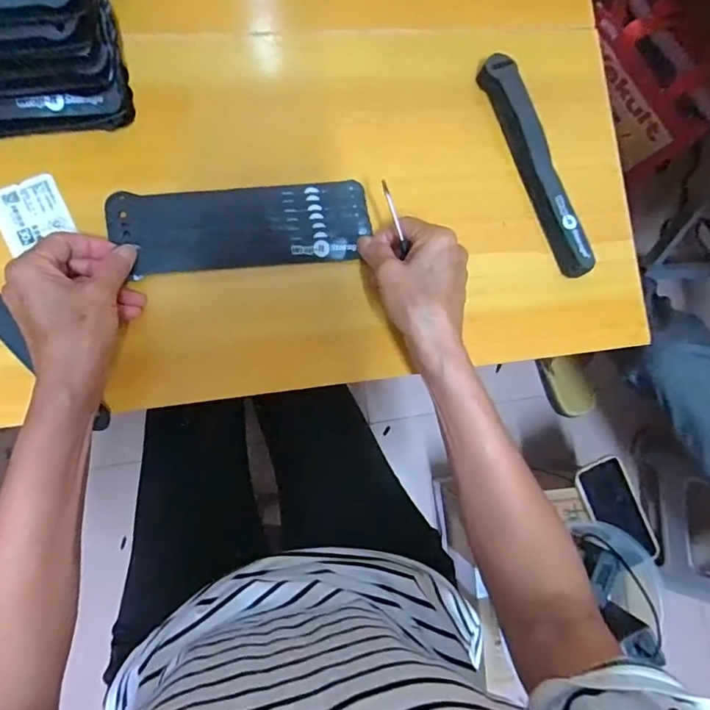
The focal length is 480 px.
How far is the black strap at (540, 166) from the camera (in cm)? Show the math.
Edge pixels: (488, 56), (586, 274)
Physical span ~ 20.7 cm
Span in the image = sqrt((586 - 488)**2 + (274 - 56)**2) = 239 px
Depth = focal length * physical span / span in the image = 480 * 20.7 / 239 = 41.6 cm
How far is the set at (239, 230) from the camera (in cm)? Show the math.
Edge pixels: (108, 237), (370, 223)
Physical span ~ 21.0 cm
Span in the image = sqrt((370 - 108)**2 + (237 - 223)**2) = 262 px
Depth = focal length * physical span / span in the image = 480 * 21.0 / 262 = 38.5 cm
